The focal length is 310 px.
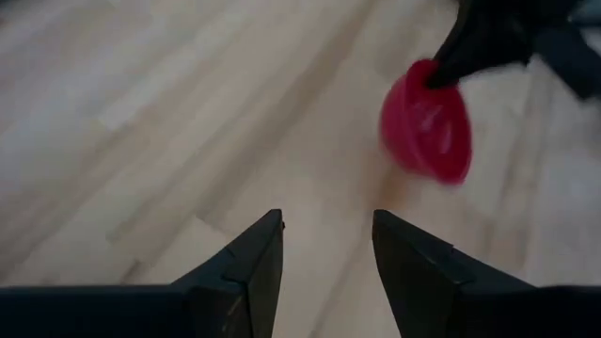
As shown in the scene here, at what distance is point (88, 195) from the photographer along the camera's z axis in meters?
0.24

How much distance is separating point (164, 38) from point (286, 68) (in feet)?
0.42

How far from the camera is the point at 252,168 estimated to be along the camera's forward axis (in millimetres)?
284

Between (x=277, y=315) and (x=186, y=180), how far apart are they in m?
0.14

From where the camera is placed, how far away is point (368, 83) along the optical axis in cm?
36.8

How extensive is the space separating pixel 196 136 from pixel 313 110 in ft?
0.41

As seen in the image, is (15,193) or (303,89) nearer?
(15,193)

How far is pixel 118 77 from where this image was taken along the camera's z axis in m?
0.28

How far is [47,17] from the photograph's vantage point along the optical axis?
0.28 m

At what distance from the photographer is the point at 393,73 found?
388 millimetres

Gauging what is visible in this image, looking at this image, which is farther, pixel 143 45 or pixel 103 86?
pixel 143 45

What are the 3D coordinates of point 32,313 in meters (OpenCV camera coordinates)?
(-0.033, 0.018, 0.038)

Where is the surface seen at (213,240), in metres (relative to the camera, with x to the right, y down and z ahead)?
(-0.072, 0.059, 0.251)

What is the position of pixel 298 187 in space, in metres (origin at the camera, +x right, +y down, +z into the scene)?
(-0.002, 0.018, 0.291)

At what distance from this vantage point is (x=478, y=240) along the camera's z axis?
13.07 inches

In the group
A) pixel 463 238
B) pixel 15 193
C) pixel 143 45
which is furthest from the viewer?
pixel 463 238

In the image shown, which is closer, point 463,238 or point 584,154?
point 463,238

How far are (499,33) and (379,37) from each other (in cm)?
19.2

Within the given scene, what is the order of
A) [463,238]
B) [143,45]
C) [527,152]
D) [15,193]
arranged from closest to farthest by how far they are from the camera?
[15,193] < [143,45] < [463,238] < [527,152]

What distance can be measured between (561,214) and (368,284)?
30.0cm

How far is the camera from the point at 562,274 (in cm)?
35.0

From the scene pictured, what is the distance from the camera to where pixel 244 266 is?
0.222 feet

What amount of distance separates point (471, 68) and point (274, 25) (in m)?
0.22
